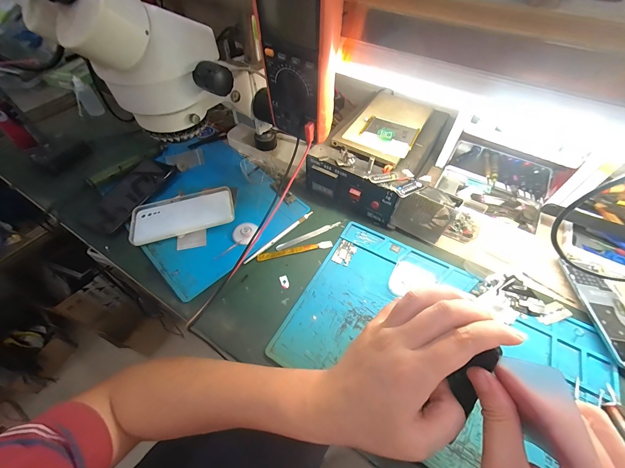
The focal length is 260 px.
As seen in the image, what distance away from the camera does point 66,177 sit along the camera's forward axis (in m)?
0.530

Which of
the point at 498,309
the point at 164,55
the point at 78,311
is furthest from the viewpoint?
the point at 78,311

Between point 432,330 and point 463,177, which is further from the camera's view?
point 463,177

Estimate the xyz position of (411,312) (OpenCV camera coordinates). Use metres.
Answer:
(0.077, 0.061, 0.205)

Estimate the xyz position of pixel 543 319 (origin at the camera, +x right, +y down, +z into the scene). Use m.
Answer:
(0.310, 0.115, 0.355)

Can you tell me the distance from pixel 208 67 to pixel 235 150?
27.7 centimetres

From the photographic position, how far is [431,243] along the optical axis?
425 mm

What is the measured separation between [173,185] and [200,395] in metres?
0.400

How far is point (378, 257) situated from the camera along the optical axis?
41.2cm

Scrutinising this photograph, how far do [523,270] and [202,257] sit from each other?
498 millimetres

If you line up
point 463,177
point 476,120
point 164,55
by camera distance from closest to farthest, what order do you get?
1. point 164,55
2. point 476,120
3. point 463,177

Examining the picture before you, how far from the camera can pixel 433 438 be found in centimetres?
17.9

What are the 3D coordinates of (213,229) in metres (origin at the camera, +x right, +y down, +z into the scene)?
(-0.163, -0.007, 0.436)

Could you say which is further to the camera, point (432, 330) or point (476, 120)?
point (476, 120)

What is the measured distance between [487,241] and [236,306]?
0.409 m

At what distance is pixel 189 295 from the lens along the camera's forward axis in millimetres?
374

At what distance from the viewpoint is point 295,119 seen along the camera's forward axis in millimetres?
350

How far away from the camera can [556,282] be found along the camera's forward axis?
39.5cm

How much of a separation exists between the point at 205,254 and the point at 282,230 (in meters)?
0.126

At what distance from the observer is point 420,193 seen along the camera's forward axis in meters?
0.379

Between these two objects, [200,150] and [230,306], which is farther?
[200,150]

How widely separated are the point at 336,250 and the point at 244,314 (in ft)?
0.548

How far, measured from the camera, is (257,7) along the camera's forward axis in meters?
0.266
